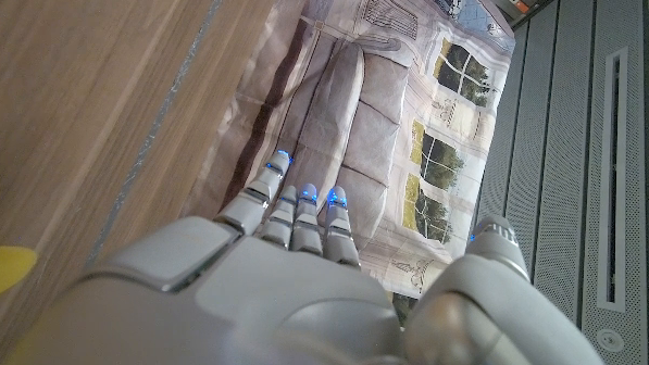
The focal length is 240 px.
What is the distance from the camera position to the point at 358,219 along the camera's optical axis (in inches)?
24.19

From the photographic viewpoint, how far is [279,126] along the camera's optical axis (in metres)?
0.618

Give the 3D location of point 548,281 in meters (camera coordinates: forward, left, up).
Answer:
(1.115, -1.086, -0.446)

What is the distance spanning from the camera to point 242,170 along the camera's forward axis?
581 millimetres

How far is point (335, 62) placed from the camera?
28.42 inches

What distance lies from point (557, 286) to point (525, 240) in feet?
0.857

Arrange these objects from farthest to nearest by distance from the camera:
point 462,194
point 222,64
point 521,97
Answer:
point 521,97 → point 462,194 → point 222,64

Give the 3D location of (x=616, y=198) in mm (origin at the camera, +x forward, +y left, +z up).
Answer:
(1006, -1271, -64)

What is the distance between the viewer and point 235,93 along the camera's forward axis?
0.642 metres

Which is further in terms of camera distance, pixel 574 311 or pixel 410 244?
pixel 574 311

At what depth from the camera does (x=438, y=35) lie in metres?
0.877

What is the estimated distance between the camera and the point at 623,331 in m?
0.840

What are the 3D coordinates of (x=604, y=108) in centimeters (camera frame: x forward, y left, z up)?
(118.2, -140.4, 34.2)

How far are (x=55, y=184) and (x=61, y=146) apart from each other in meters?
0.032

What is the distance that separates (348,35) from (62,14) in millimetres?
722

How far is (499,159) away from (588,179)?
1.818 feet

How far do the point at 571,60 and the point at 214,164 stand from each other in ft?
6.713

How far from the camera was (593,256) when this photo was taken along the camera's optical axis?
100.3 centimetres

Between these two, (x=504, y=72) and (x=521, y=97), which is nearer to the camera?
(x=504, y=72)

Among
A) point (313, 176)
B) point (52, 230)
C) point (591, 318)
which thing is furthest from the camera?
point (591, 318)

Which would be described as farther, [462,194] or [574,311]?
[574,311]

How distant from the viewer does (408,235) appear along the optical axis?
64.9 centimetres

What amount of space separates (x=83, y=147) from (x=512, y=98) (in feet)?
7.468
